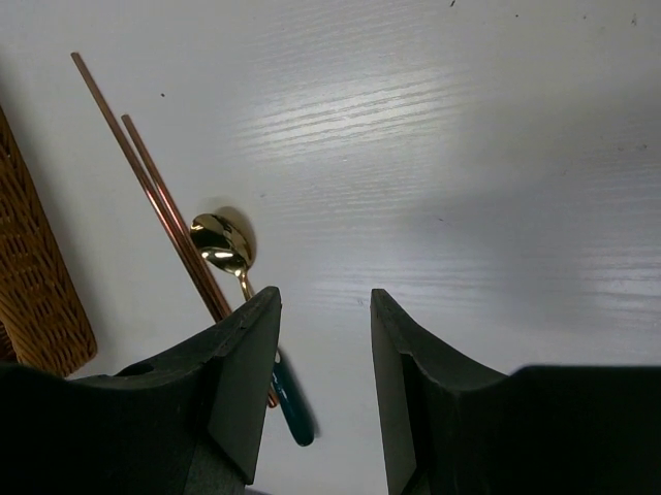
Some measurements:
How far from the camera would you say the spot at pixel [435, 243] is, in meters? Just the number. 0.210
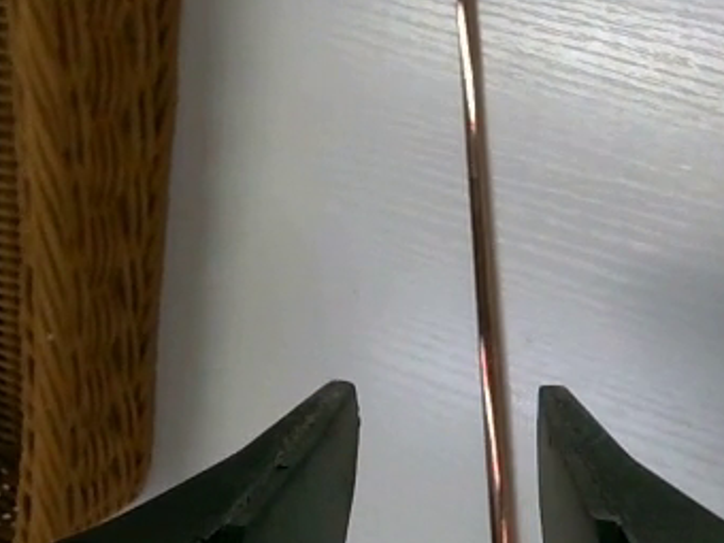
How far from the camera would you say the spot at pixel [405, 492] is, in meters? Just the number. 0.286
